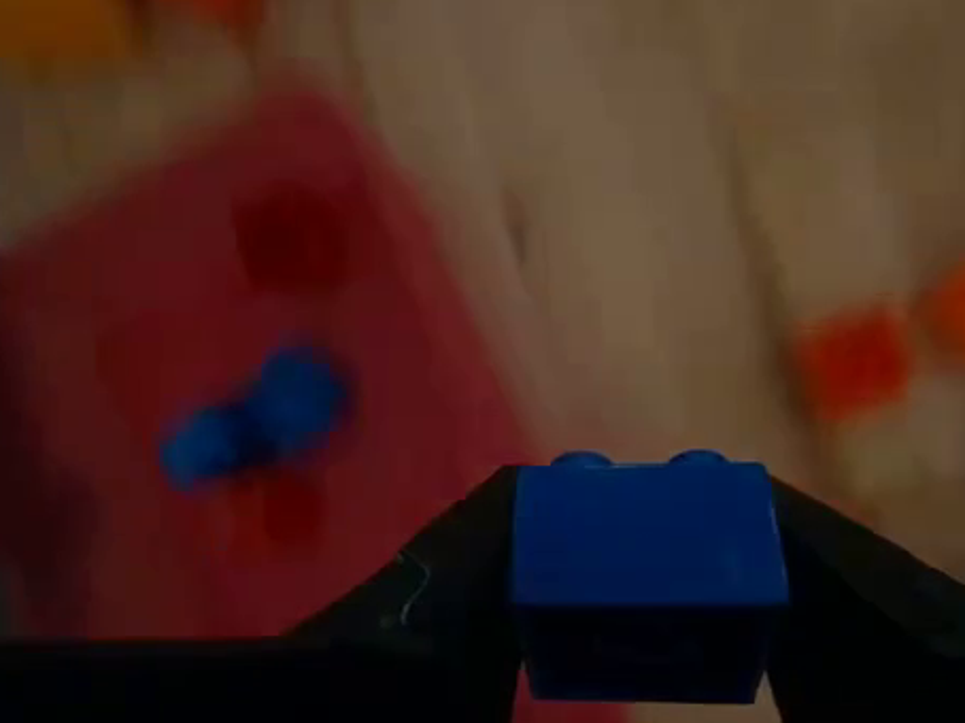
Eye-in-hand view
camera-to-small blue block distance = 7.5cm.
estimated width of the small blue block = 3.0cm.
